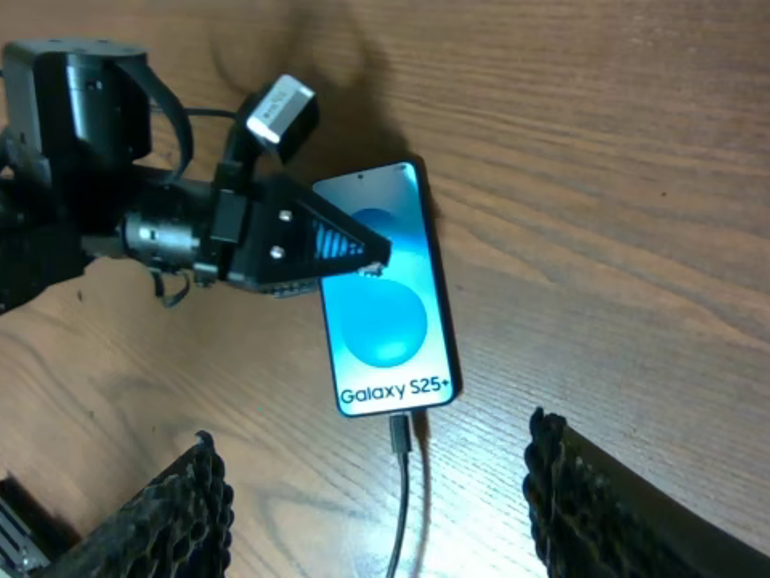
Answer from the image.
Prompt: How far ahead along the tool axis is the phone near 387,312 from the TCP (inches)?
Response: 8.9 in

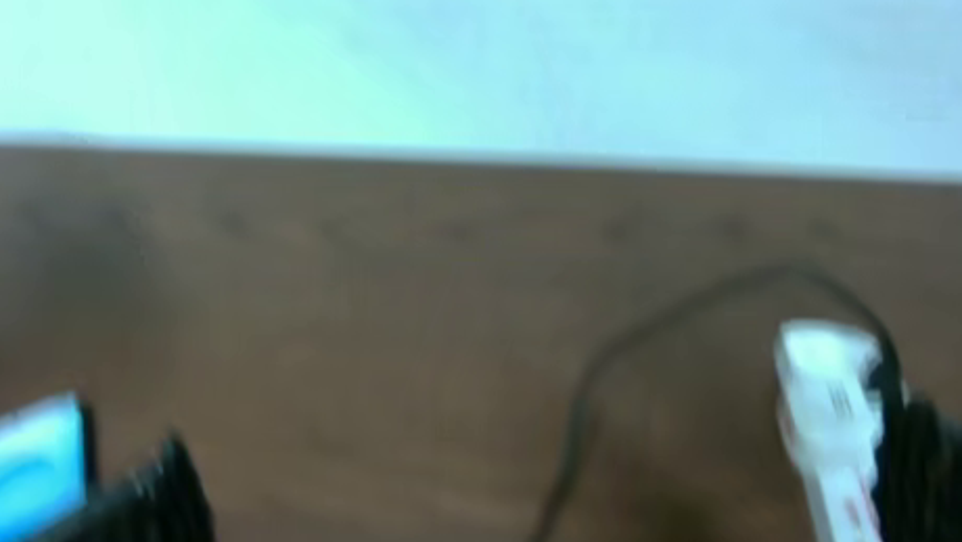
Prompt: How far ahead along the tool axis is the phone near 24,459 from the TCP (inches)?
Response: 9.2 in

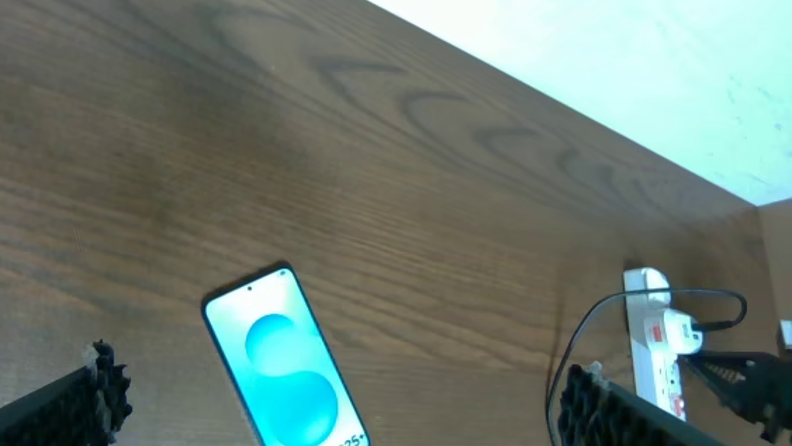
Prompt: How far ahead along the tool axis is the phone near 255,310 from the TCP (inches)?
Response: 8.0 in

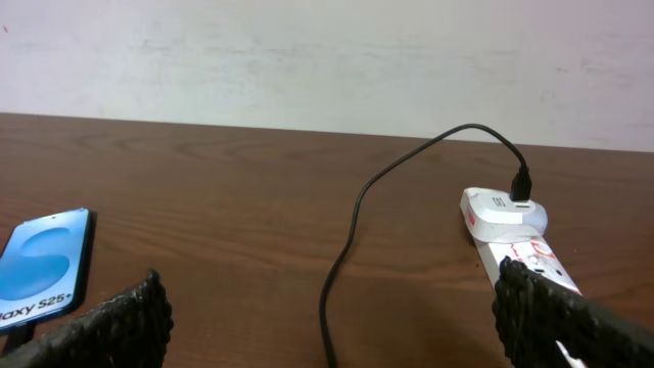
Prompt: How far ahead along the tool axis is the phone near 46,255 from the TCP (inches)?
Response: 7.7 in

